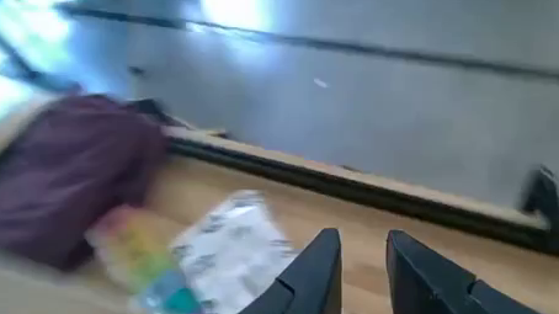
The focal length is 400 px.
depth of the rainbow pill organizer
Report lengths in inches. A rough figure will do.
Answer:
18
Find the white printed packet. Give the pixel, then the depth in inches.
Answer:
<232, 255>, 16 inches
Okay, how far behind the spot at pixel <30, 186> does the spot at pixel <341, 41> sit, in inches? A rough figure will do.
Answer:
62
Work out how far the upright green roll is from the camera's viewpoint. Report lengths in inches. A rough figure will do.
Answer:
no upright green roll visible
